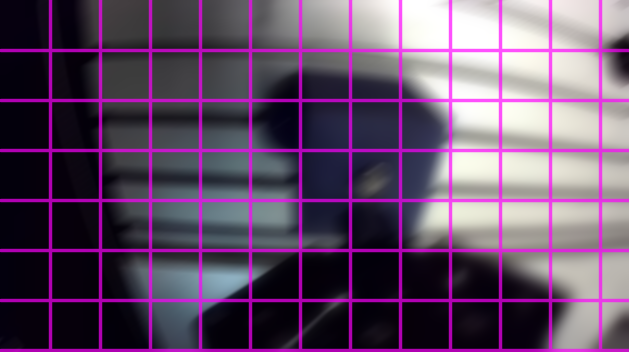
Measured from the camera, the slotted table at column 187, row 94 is 9.0 inches away.
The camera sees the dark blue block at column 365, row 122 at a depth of 6.7 inches.
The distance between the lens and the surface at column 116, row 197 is 10.7 inches.
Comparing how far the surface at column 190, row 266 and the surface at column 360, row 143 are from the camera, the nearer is the surface at column 360, row 143.
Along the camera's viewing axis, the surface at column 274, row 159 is 10.2 inches out.
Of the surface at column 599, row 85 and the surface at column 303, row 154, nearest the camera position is the surface at column 303, row 154.
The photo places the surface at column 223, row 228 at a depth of 11.9 inches.
